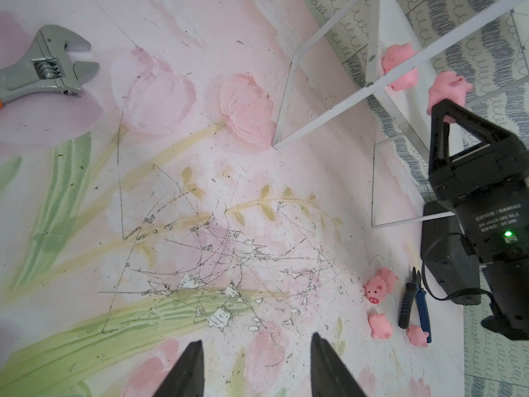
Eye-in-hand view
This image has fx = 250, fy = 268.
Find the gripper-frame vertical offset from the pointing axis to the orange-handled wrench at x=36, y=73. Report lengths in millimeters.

Move 94 mm up.

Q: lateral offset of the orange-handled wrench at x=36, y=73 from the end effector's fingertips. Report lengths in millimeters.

Just about 185 mm to the left.

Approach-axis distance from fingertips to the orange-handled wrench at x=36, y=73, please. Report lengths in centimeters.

Around 17.3 cm forward.

